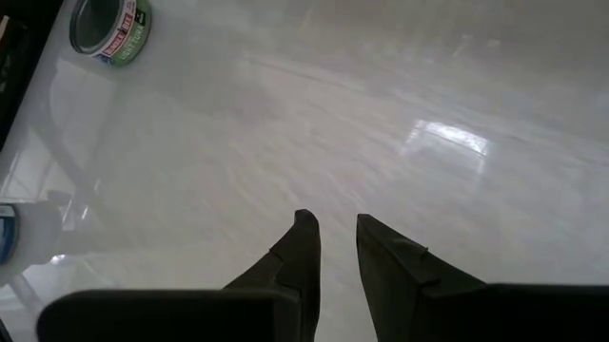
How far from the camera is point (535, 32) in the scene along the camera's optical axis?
16.9 cm

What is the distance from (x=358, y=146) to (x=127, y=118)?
253 mm

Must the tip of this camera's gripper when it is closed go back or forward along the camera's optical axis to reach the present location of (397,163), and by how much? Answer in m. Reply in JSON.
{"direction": "forward", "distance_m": 0.082}

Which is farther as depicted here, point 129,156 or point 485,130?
point 129,156

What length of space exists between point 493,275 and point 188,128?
0.833 ft

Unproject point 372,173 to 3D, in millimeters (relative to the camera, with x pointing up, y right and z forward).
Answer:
(-1, 41, 197)

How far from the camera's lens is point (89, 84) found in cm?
36.1

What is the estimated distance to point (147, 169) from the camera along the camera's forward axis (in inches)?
11.52

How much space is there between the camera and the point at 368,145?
0.201 meters

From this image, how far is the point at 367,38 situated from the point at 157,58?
0.726 feet

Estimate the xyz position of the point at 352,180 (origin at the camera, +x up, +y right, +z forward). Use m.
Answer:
(-0.006, 0.028, 0.202)

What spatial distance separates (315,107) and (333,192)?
63mm

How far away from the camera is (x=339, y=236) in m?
0.200

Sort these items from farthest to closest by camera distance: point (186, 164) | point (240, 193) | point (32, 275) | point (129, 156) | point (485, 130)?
point (32, 275), point (129, 156), point (186, 164), point (240, 193), point (485, 130)

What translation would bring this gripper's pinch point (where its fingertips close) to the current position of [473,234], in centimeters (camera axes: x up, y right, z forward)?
(-1.6, 7.9, 5.8)

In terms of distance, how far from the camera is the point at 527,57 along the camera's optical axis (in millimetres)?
168

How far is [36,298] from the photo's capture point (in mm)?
342

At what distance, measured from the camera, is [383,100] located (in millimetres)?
201

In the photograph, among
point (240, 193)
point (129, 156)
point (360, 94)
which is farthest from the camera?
point (129, 156)

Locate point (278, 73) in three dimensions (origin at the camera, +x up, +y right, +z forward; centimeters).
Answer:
(7.8, -2.5, 24.2)

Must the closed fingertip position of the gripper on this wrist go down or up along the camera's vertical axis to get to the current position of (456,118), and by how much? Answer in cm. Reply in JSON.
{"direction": "up", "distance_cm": 5.0}

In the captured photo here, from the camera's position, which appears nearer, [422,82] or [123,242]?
[422,82]

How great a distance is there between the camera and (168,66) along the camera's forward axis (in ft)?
0.991

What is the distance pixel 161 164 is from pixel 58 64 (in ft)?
0.868

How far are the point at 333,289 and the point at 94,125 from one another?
0.323 meters

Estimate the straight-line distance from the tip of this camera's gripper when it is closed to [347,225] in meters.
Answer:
0.092

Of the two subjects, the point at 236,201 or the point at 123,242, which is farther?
the point at 123,242
